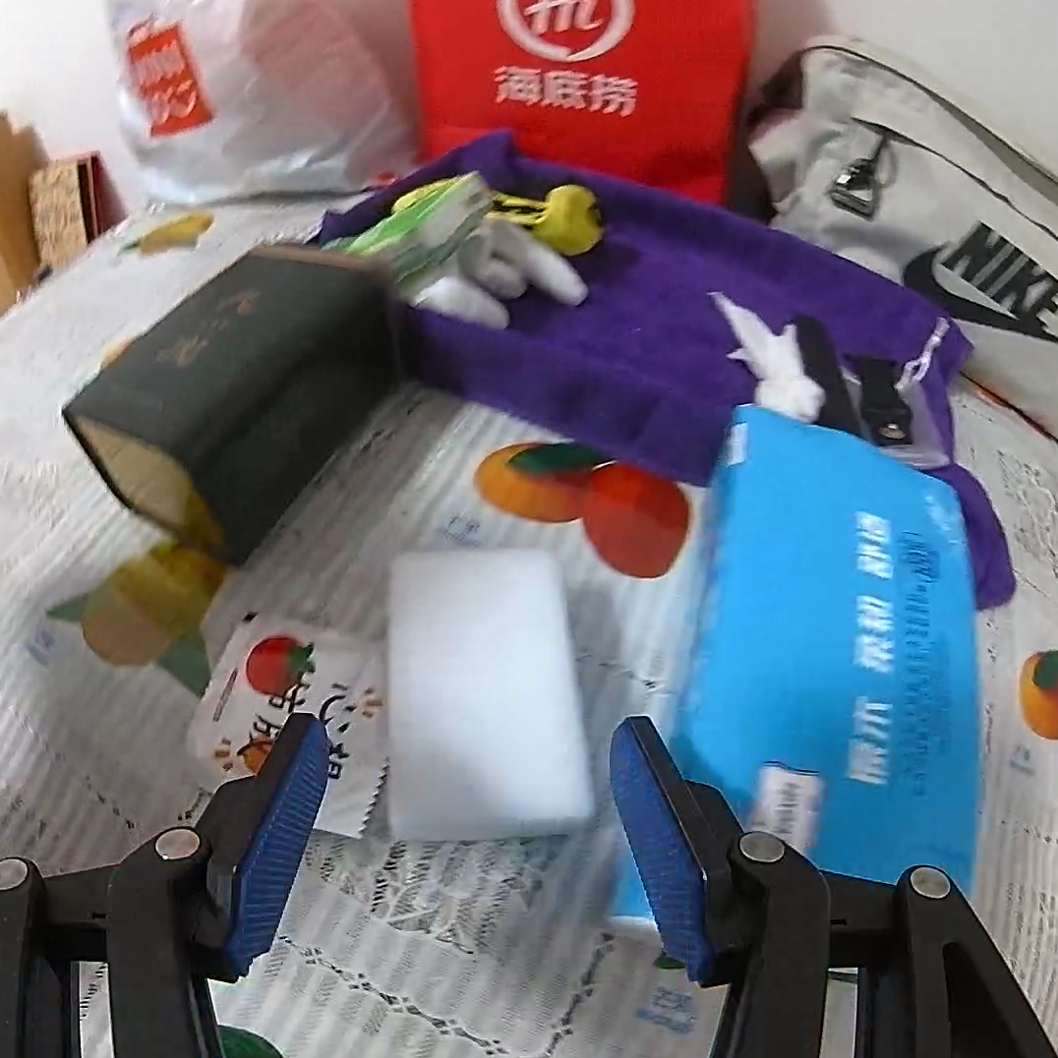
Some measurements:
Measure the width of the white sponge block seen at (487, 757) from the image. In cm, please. 4.9 cm.
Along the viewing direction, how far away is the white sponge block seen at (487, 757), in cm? 14.5 cm.
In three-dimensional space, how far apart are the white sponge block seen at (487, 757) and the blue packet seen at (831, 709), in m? 0.083 m.
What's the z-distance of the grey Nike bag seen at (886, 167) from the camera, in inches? 9.4 in.
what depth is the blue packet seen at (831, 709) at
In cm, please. 11.7 cm.
